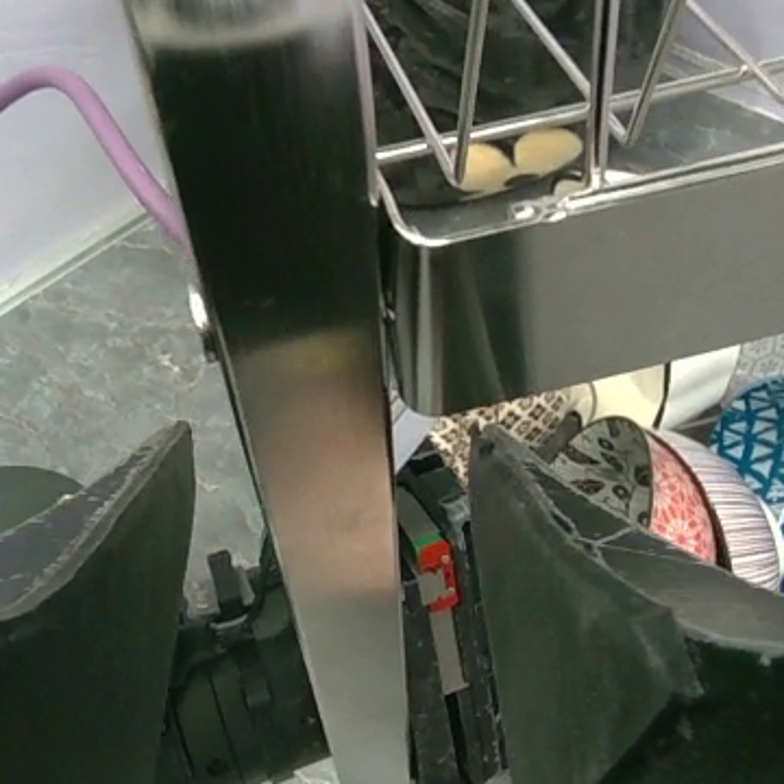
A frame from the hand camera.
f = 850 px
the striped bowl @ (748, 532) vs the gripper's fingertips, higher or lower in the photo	lower
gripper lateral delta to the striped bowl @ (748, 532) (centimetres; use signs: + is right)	+15.4
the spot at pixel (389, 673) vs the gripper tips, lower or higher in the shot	lower
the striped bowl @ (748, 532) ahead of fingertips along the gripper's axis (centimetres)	6.6
